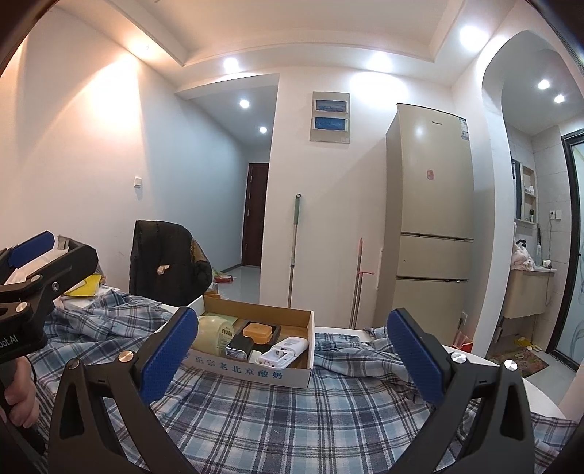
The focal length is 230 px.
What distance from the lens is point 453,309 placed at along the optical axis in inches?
42.87

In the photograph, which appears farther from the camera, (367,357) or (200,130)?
(200,130)

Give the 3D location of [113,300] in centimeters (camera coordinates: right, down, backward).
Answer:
(-40.7, 13.0, -38.3)

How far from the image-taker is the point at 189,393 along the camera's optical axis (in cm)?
21.5

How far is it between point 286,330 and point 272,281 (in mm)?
1372

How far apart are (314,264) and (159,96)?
2.319m

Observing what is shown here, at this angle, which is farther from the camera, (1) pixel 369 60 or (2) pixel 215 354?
(1) pixel 369 60

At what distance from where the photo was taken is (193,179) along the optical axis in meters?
2.666

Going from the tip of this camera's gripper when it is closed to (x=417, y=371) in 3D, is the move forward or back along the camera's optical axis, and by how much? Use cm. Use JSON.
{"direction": "back", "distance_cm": 6.0}

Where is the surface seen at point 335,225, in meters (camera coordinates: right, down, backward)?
(0.334, -0.139, -1.672)

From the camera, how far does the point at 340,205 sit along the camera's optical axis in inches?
65.28

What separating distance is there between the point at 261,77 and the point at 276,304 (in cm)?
213.7

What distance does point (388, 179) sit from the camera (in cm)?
149.8

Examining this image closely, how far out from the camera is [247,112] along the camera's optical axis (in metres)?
2.674

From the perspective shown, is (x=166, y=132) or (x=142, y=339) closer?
(x=142, y=339)

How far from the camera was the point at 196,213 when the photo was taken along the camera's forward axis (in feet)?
9.355

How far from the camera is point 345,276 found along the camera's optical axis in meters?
1.666

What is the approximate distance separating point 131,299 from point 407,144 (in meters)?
1.443

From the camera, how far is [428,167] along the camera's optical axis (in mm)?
1070

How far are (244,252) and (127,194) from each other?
3046mm

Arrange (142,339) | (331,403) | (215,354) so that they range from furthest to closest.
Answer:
(142,339), (215,354), (331,403)

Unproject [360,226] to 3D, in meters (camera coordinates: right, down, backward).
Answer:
(0.523, -0.127, -1.634)

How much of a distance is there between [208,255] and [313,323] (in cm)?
318.1

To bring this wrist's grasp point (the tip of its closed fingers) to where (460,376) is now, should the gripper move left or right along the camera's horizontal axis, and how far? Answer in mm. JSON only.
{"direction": "right", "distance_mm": 56}

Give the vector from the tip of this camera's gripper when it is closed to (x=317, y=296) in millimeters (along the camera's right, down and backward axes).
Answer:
(202, 381, -1584)

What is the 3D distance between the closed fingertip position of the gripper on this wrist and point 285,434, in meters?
0.173

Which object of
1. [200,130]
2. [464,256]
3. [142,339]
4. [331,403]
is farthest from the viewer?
[200,130]
